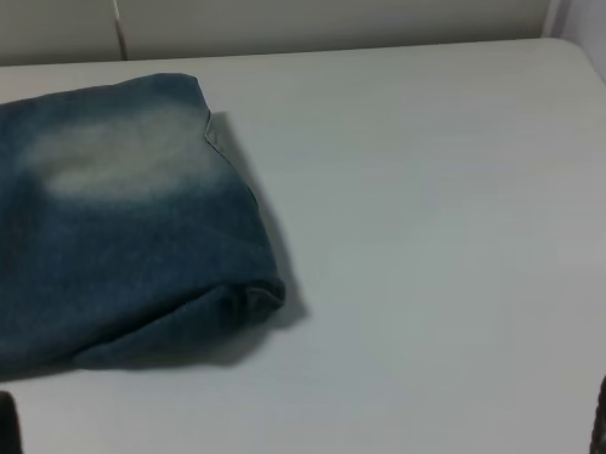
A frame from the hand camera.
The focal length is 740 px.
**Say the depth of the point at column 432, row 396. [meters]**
0.442 meters

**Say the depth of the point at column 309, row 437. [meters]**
0.421 meters

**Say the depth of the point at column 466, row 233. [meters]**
0.543 meters

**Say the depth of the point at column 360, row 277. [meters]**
0.511 meters

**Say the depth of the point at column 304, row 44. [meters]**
0.774 meters

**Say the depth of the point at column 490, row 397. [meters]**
0.442 meters

